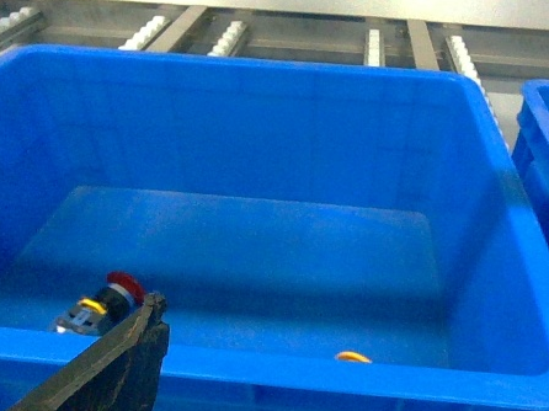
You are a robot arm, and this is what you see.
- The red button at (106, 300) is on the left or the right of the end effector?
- Left, I think.
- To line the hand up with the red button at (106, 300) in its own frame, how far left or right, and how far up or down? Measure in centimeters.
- Aligning the claw with the red button at (106, 300) in the gripper's frame takes 18.6 centimetres to the left and 18.8 centimetres down.
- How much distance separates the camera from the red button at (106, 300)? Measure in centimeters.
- The red button at (106, 300) sits about 39.6 centimetres away.
